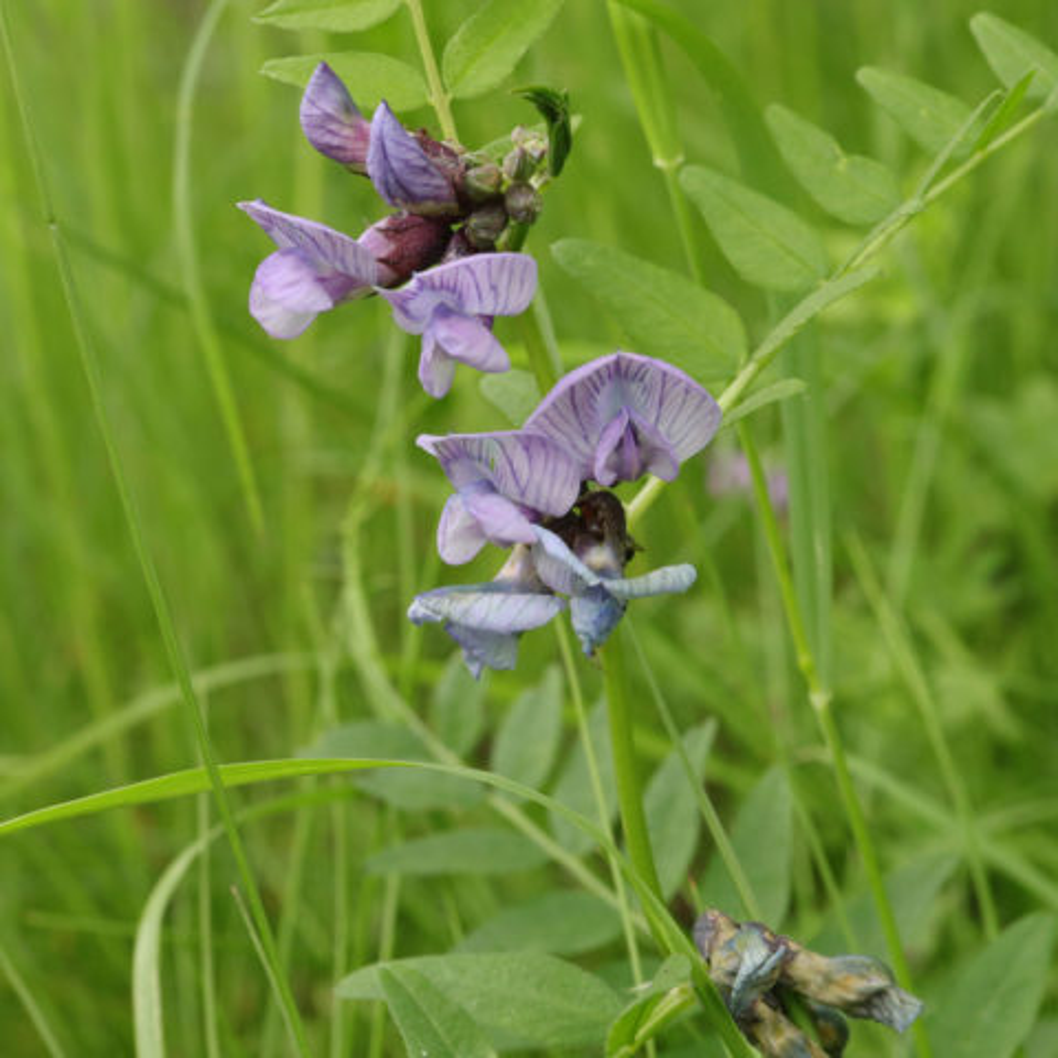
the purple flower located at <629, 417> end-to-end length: 0.6 in
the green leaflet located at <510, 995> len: 0.9 in
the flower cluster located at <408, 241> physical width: 0.9 in
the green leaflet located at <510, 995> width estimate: 0.3 in
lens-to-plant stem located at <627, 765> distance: 6.9 in
